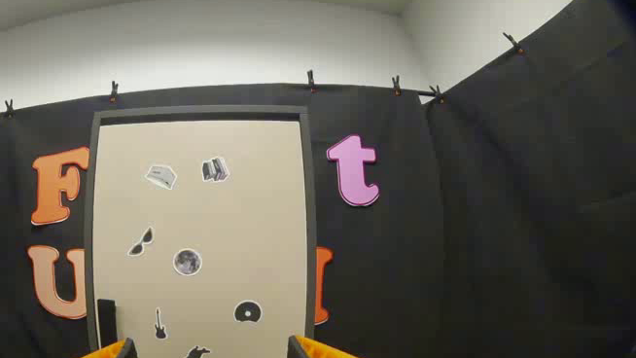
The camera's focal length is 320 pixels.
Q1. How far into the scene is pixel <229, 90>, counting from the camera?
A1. 112.1 centimeters.

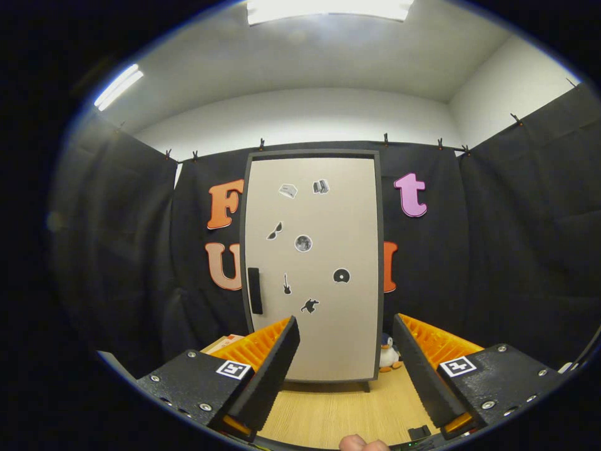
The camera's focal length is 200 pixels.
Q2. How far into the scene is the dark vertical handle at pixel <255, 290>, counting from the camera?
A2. 51.2 centimeters.

